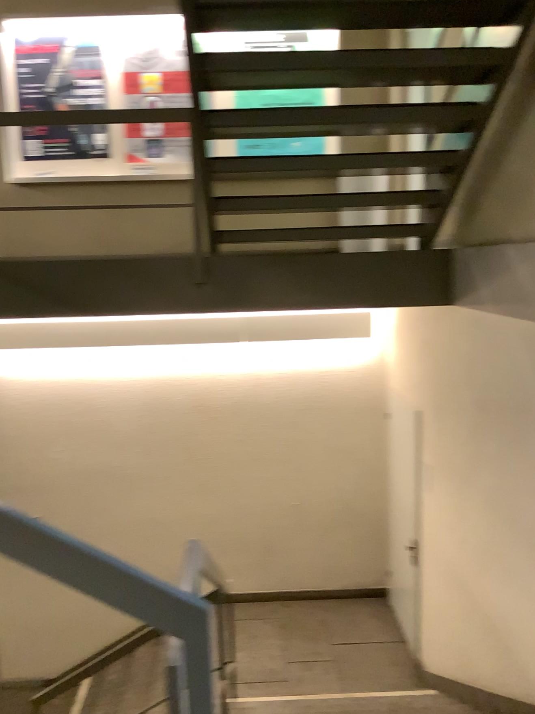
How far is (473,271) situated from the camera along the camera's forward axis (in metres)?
3.93

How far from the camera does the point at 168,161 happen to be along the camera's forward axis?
3872mm

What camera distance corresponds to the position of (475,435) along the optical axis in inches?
150

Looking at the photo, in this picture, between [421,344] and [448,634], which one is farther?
[421,344]

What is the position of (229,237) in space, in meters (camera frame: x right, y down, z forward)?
(-0.24, -0.74, 4.01)

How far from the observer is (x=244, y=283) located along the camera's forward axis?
4.13 metres

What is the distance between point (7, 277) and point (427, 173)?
2614 mm

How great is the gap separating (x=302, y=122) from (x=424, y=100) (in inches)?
26.2

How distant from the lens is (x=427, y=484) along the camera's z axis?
3.95 m

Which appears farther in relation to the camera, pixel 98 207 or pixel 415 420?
pixel 415 420

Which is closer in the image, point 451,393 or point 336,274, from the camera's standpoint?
point 451,393

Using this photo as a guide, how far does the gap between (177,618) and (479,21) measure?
252 centimetres

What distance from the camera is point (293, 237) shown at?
403 centimetres

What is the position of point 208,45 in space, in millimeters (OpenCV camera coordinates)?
(-256, -1344, 2790)

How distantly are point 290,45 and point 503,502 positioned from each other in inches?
110

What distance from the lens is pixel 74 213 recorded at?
4015 millimetres

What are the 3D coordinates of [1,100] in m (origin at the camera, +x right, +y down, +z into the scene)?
(-1.55, -1.49, 3.74)

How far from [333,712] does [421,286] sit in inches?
99.8

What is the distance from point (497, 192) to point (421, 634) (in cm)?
281

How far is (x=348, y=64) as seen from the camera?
2.84m

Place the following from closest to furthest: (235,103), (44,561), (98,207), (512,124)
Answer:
1. (44,561)
2. (235,103)
3. (512,124)
4. (98,207)

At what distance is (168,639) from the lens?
50.5 inches

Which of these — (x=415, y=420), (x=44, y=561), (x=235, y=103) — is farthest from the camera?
(x=415, y=420)
